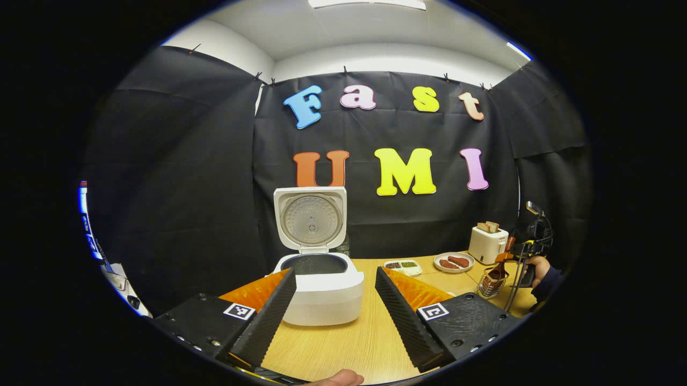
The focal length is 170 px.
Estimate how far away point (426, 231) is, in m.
0.840
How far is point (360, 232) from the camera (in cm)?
88.1
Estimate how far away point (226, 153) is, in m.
0.722
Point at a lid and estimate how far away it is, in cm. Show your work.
Location: (311, 205)
Edge pixels: (276, 220), (345, 218)
Size in pixels = √((345 − 276)² + (220 − 218)²) = 69 px
True size ≈ 22.4 cm
Distance from the camera = focal length × true size ÷ size in pixels = 170 × 22.4 ÷ 69 = 55.2 cm
